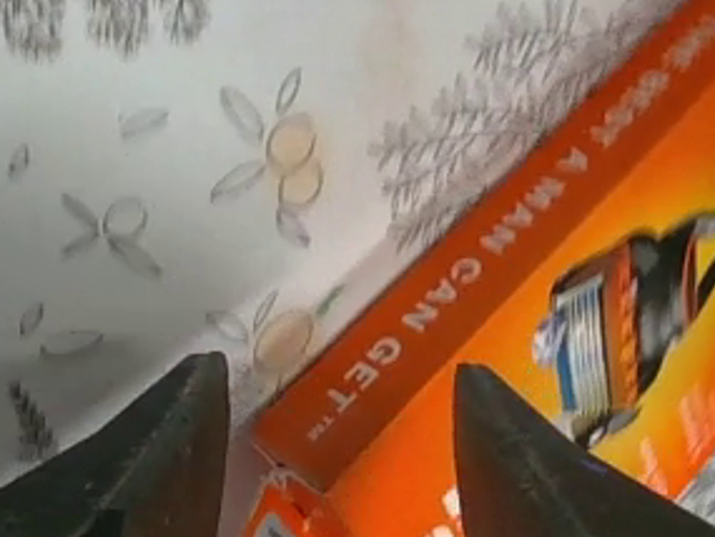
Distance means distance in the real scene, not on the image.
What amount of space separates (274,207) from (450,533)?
6.7cm

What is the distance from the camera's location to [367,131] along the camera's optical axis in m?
0.17

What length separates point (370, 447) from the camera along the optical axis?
0.535ft

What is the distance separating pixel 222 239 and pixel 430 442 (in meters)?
0.05

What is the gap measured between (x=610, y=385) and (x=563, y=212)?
4.2 centimetres

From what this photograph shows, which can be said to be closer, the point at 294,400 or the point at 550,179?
the point at 294,400

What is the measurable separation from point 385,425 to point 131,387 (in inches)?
1.66

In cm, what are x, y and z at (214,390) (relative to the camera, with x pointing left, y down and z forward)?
(2.0, 1.7, 13.5)

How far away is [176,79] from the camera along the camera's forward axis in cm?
14.7

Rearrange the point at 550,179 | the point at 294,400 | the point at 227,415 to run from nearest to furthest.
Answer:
the point at 227,415 < the point at 294,400 < the point at 550,179

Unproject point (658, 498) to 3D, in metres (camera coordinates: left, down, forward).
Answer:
(-0.028, 0.022, 0.093)

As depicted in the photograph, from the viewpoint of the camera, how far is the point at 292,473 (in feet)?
0.54

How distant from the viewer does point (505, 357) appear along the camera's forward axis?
18.1 cm

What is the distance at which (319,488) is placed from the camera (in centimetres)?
16.0

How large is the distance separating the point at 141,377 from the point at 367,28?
70 millimetres

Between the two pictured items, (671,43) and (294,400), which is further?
(671,43)

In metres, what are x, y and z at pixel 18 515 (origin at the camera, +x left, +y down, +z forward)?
(0.030, 0.022, 0.085)

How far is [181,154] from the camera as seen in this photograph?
0.499ft

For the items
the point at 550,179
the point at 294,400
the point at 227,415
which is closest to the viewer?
the point at 227,415

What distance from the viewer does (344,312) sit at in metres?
0.19

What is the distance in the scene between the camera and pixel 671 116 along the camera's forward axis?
196mm

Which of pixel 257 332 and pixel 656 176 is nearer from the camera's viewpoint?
pixel 257 332

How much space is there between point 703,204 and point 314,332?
8.9cm
